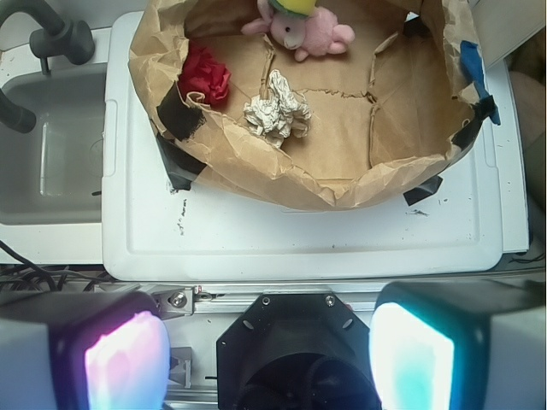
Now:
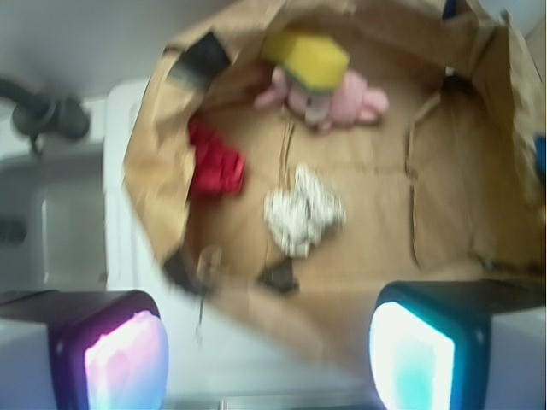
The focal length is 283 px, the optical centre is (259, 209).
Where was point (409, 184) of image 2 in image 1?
[370, 108]
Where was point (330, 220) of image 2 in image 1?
[295, 109]
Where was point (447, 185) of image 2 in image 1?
[402, 111]
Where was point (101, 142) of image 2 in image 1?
[105, 62]
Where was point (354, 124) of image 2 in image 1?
[326, 55]
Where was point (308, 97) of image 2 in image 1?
[287, 26]
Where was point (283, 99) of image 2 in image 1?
[266, 27]
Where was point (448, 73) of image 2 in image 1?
[408, 18]
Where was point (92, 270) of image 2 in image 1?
[86, 187]
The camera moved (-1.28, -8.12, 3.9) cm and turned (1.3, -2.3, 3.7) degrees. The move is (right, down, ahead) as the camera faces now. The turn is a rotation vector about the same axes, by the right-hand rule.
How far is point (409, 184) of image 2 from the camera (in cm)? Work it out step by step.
Match in image 1: (370, 108)
Lens distortion: small
Corrected for the turn = (370, 108) rotated by (-1.3, 2.3, -3.7) degrees = (376, 106)
Parallax in y = 106 - 184 = -78 px
Pixels from centre = 106 - 209 = -103 px
Depth = (focal length × move down - pixels from centre × move ahead) / parallax = (283 × (-8.12) - (-103) × 3.9) / (-78) = (-2297.96 - (-401.7)) / (-78) = -1896.26 / (-78) = 24.3 cm
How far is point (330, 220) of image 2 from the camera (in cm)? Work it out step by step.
Match in image 1: (295, 109)
Lens distortion: small
Corrected for the turn = (295, 109) rotated by (-1.3, 2.3, -3.7) degrees = (300, 113)
Parallax in y = 113 - 220 = -107 px
Pixels from centre = 113 - 209 = -96 px
Depth = (focal length × move down - pixels from centre × move ahead) / parallax = (283 × (-8.12) - (-96) × 3.9) / (-107) = (-2297.96 - (-374.4)) / (-107) = -1923.56 / (-107) = 18.0 cm
